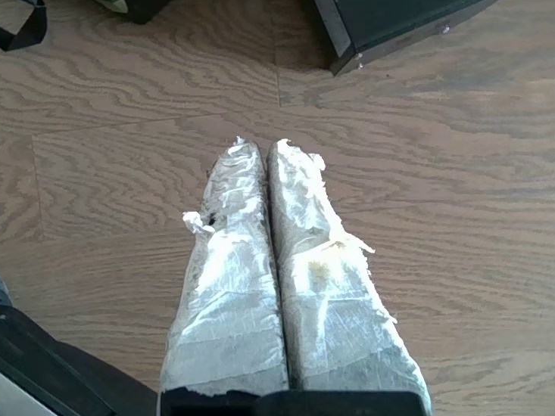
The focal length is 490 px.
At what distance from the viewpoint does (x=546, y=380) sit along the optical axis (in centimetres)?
62.5

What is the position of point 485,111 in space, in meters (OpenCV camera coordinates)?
(0.242, -0.114, 0.585)

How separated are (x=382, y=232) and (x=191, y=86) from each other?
0.943 feet

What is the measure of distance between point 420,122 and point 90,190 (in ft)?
1.323

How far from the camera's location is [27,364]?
1.139 ft

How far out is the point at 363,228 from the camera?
0.590m

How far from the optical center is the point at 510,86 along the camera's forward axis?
0.585 m

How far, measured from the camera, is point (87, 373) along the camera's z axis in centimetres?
39.9

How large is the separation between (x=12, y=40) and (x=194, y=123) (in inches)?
9.51

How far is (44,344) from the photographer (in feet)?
1.250

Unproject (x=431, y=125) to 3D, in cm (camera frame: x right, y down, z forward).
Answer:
(18.0, -9.8, 58.3)

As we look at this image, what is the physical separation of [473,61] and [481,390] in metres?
0.396

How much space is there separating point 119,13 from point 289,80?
0.211 meters

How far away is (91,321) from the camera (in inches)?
22.95

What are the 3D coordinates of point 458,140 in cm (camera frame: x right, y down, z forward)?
(21.1, -8.1, 58.7)

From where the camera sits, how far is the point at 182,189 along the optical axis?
22.59 inches

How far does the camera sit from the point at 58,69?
0.550 meters

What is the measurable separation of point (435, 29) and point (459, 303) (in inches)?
12.58
